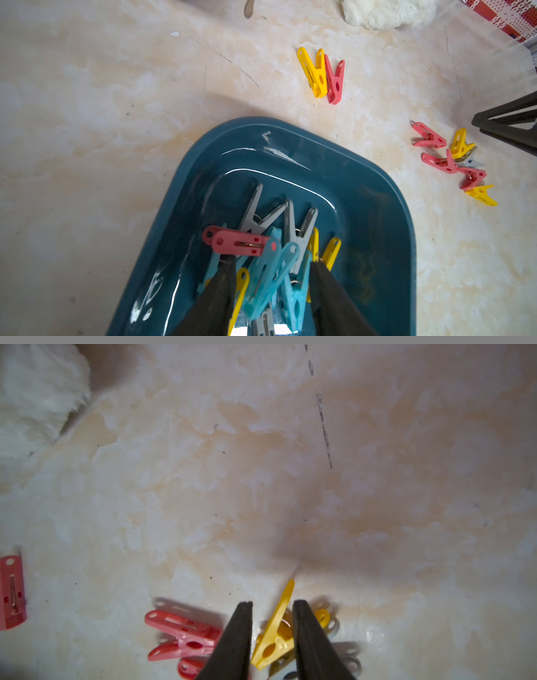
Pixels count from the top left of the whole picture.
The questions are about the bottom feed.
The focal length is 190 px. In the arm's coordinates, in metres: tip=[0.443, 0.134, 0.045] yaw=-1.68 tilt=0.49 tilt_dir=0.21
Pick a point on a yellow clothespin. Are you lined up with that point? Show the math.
Yellow clothespin: at (276, 634)
Where the gripper would land: (284, 596)
Offset right in the image ≈ -0.005 m
Offset up in the image ≈ -0.022 m
Image right, in the arm's axes = (cos(yaw), sin(yaw)) = (cos(-1.68), sin(-1.68)) = (-0.109, -0.994)
Image up, in the arm's axes = (-sin(yaw), cos(yaw)) = (0.994, -0.109)
Move = offset right × image right + offset up × image up = -0.005 × (-0.109, -0.994) + (-0.022) × (0.994, -0.109) = (-0.021, 0.007) m
Target = tip + move = (0.443, 0.134) + (-0.021, 0.007) = (0.422, 0.141) m
Distance to move = √((-0.021)² + 0.007²) = 0.022 m
Lined up (within 0.02 m)? 0.022 ≥ 0.02, so no
